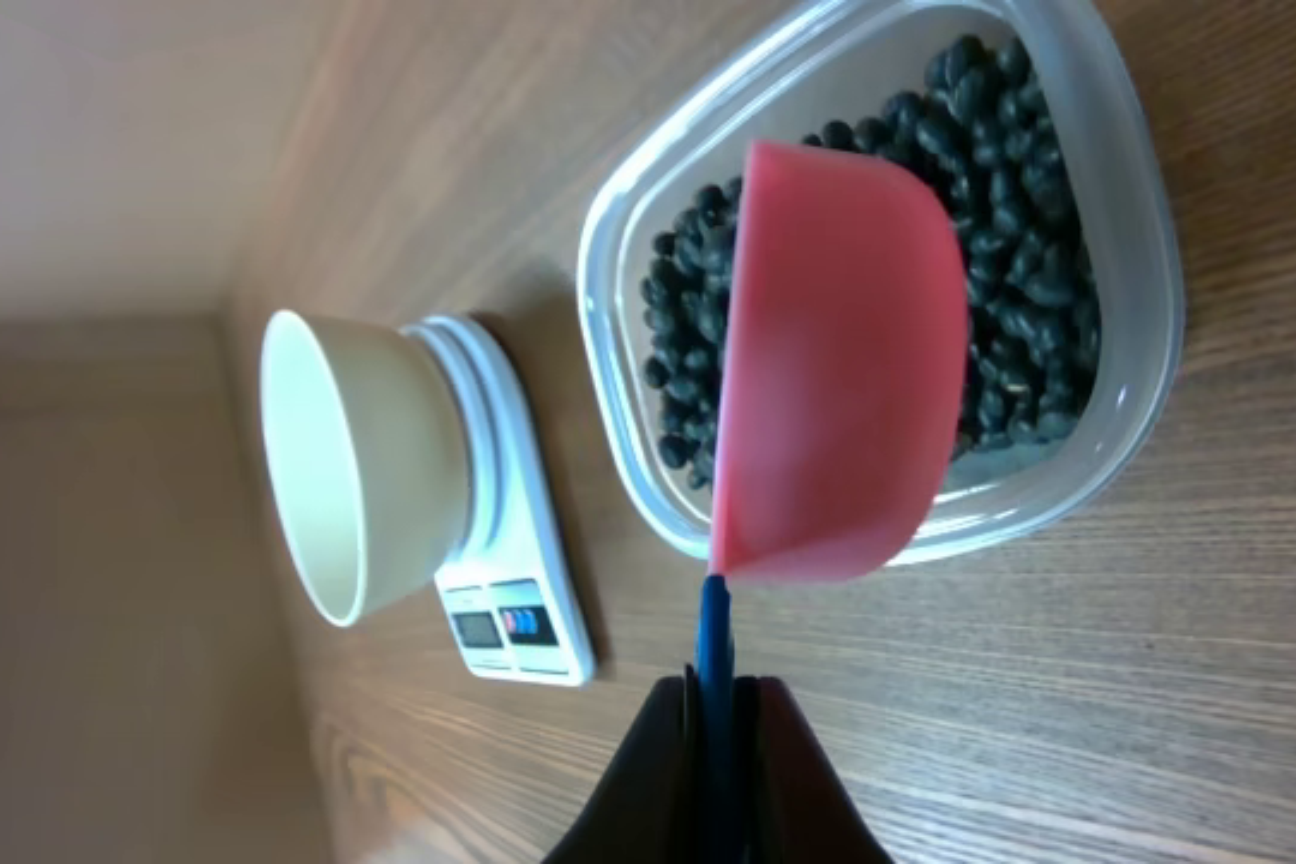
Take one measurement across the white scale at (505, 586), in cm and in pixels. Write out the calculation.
Physical size ≈ 21.5 cm
Edges: (434, 316), (530, 681)
Size in the image = sqrt((530 - 434)^2 + (681 - 316)^2) = 377 px
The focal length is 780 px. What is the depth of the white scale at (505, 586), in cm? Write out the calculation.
Depth = focal length * physical size / size in the image = 780 * 21.5 / 377 = 44.5 cm
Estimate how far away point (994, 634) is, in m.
0.237
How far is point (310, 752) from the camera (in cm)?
103.9
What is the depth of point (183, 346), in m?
1.025
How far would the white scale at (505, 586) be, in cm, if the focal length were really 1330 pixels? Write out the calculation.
Depth = focal length * physical size / size in the image = 1330 * 21.5 / 377 = 75.8 cm
